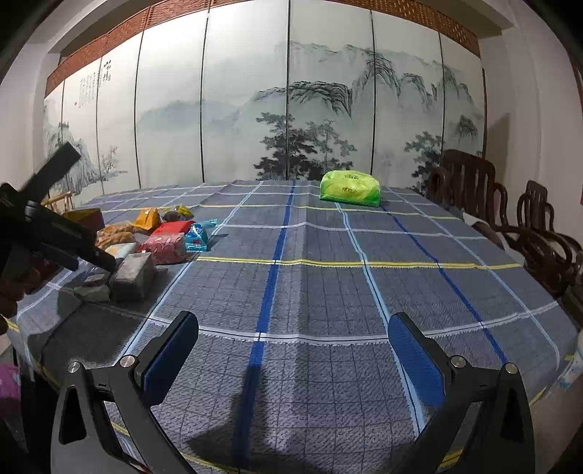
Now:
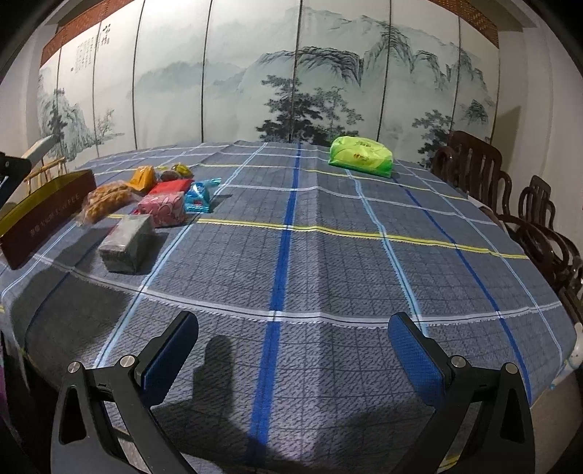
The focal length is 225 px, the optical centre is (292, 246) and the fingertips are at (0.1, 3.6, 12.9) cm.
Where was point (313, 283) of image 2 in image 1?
[294, 309]
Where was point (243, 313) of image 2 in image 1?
[233, 334]
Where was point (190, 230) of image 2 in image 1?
[190, 267]
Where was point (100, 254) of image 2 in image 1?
[111, 286]
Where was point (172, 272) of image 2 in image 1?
[175, 302]
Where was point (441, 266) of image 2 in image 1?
[421, 285]
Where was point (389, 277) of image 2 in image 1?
[366, 300]
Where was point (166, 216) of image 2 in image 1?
[169, 254]
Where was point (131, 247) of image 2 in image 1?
[137, 279]
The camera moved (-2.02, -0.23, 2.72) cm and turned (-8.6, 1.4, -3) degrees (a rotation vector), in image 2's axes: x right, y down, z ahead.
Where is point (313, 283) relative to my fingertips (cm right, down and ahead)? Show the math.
In image 1: (294, 309)
Lens distortion: small
Without the rotation = (294, 309) rotated by (8.6, -1.4, 3) degrees = (286, 274)
Parallax in x = 286 - 313 = -27 px
Pixels from centre = 286 - 292 = -6 px
Depth = (focal length * move right - pixels from centre * move ahead) / parallax = (225 * (-2.02) - (-6) * 2.72) / (-27) = (-454.5 - (-16.32)) / (-27) = -438.18 / (-27) = 16.2 cm
Right of the camera = (x - centre x) * depth / focal length = (313 - 292) * 16.2 / 225 = 1.5 cm
Down from the camera = (y - centre y) * depth / focal length = (283 - 246) * 16.2 / 225 = 2.7 cm
Offset = (right, down, depth) - fingertips = (1.5, 2.7, 16.2) - (0.1, 3.6, 12.9) = (1.4, -0.9, 3.3) cm
Between the fingers? no
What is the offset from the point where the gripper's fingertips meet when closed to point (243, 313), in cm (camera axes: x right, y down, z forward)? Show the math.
In image 1: (233, 334)
Lens distortion: too large to triangulate
Estimated depth ≈ 13.9 cm
Right of the camera ≈ -3.2 cm
Down from the camera ≈ 4.3 cm
Offset = (right, down, depth) - fingertips = (-3.2, 4.3, 13.9) - (0.1, 3.6, 12.9) = (-3.3, 0.7, 1.0) cm
Between the fingers? maybe
